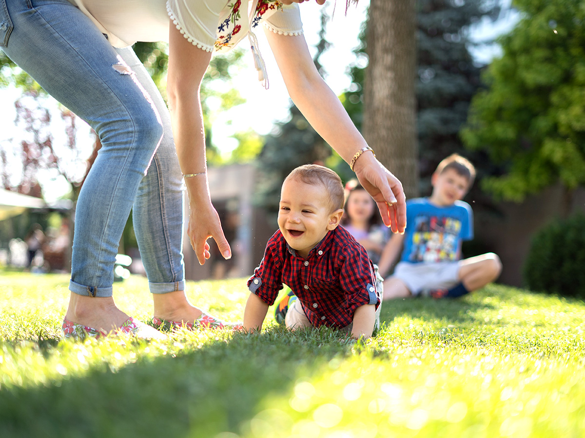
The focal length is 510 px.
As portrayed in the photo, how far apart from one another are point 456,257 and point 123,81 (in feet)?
14.6

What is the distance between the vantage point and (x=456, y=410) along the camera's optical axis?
1.07 m

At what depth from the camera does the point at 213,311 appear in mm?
3594

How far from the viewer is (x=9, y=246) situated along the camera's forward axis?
28.5 metres

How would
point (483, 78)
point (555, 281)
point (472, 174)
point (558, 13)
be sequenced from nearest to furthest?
point (472, 174)
point (555, 281)
point (558, 13)
point (483, 78)

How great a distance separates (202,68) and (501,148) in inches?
478

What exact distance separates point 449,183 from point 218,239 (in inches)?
153

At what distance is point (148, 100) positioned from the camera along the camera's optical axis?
2.19 meters

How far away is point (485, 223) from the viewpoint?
15578 millimetres

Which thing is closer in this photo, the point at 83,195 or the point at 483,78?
the point at 83,195

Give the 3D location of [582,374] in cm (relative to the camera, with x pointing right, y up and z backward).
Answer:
(92, -49, -159)

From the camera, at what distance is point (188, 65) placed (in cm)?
207

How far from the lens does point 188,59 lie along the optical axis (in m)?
2.06

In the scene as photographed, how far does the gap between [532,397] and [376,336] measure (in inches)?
45.4

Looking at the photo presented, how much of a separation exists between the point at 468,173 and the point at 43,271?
18.3 metres

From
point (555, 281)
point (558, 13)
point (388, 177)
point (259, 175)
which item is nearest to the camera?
point (388, 177)

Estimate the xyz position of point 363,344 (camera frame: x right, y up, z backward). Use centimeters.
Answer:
(27, -48, -191)

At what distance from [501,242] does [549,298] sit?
11.3 metres

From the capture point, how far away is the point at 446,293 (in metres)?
5.30

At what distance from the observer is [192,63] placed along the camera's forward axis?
6.79 feet

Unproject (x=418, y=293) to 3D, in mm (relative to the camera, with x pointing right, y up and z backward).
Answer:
(1347, -795, -5398)

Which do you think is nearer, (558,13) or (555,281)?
(555,281)
